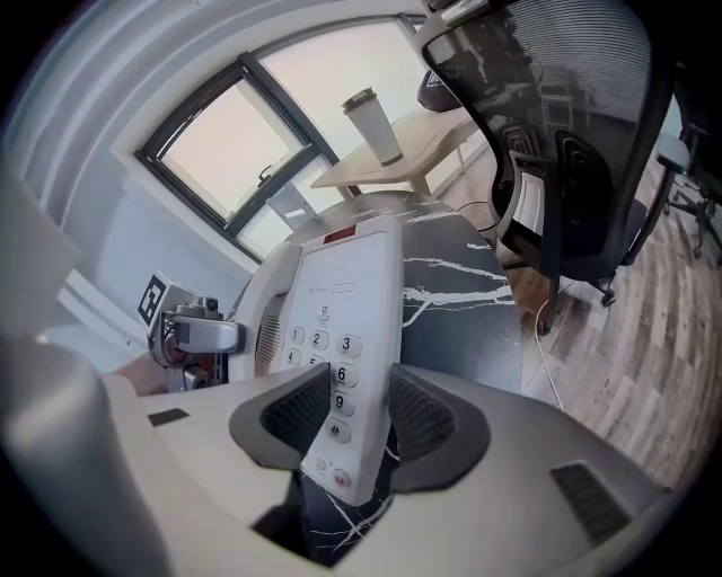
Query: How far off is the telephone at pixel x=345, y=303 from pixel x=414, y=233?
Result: Taking depth into account, pixel x=414, y=233 and the telephone at pixel x=345, y=303 are 17.4 cm apart.
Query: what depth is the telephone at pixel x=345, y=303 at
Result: The telephone at pixel x=345, y=303 sits 12.5 cm from the camera.
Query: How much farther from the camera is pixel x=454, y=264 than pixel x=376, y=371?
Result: Pixel x=454, y=264 sits deeper in the scene than pixel x=376, y=371, by 7.9 cm.
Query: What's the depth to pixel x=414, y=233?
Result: Pixel x=414, y=233 is at a depth of 24.3 cm.
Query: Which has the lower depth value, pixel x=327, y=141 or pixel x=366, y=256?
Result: When pixel x=327, y=141 and pixel x=366, y=256 are compared by distance to the camera, the closer is pixel x=366, y=256.
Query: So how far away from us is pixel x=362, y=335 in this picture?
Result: From the lens, pixel x=362, y=335 is about 11.3 cm away.
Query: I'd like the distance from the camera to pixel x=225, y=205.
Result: The distance from the camera to pixel x=225, y=205 is 95.5 cm.
